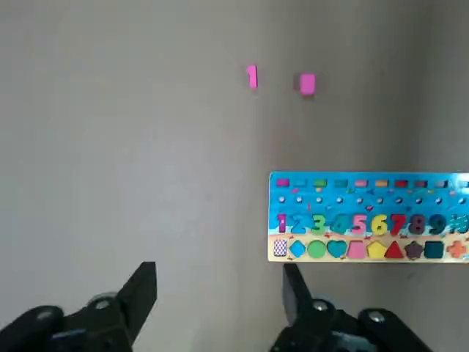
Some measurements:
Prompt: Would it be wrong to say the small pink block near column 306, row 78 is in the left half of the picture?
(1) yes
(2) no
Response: 1

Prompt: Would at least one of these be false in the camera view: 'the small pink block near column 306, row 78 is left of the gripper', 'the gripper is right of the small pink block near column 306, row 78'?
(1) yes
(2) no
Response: 1

